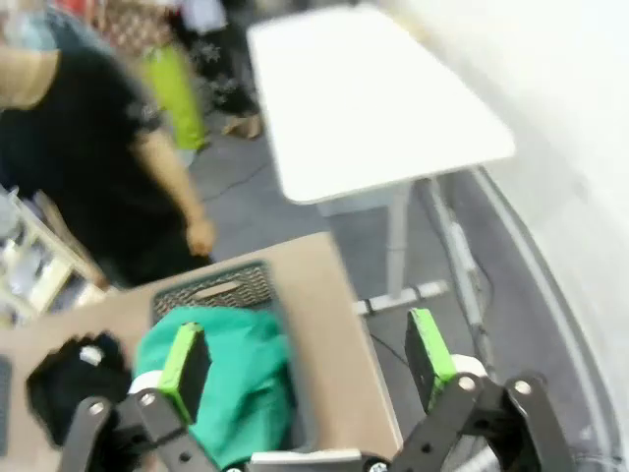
(1) Is the camera closer to pixel column 470, row 456 than to the bottoms at pixel column 231, row 378? Answer yes or no.
Solution: no
(2) Is the camera closer to the white table at pixel column 373, row 109 than to pixel column 545, row 270? Answer yes or no.
Solution: yes
(3) Is the camera closer to pixel column 159, row 95 than to pixel column 297, row 91? Answer yes or no.
Solution: no
